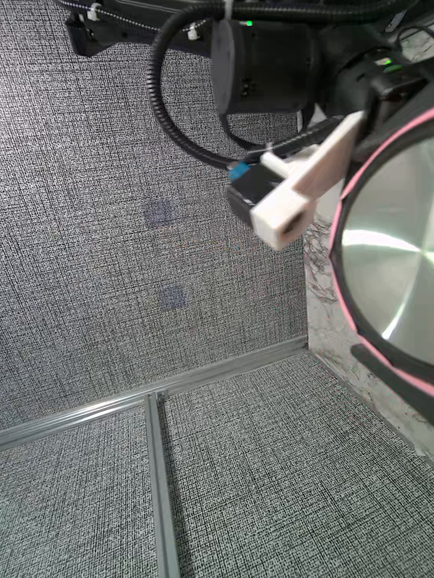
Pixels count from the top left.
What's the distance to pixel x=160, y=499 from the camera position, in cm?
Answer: Approx. 55.8 centimeters.
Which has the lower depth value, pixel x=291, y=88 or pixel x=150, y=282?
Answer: Pixel x=291, y=88.
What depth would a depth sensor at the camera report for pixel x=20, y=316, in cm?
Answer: Approx. 63.7 centimeters.
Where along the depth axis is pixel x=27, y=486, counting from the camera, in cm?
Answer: Approx. 63.4 centimeters.
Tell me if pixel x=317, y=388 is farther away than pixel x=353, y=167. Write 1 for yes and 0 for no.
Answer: 1
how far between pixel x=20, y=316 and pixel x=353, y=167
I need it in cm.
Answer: Approx. 71.7 centimeters.
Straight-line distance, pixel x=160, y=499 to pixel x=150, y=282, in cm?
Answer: Approx. 44.7 centimeters.
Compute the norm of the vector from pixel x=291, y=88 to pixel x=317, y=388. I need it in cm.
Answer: Approx. 74.5 centimeters.
